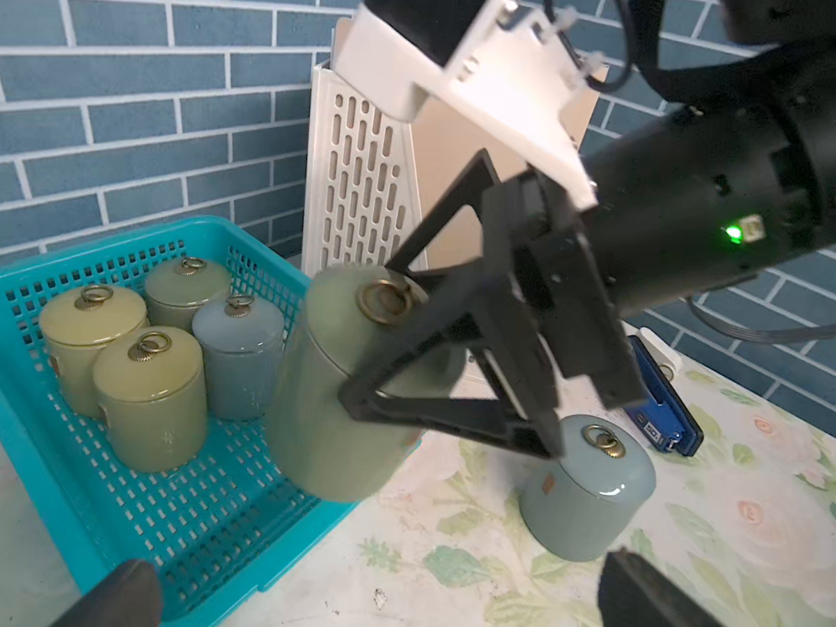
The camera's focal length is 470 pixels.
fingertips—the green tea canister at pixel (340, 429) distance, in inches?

That's about 3.6 in.

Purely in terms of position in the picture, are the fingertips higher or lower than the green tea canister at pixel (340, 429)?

The fingertips are lower in the picture.

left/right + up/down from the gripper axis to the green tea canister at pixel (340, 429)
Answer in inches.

Move the gripper 0.6 in left and 1.6 in down.

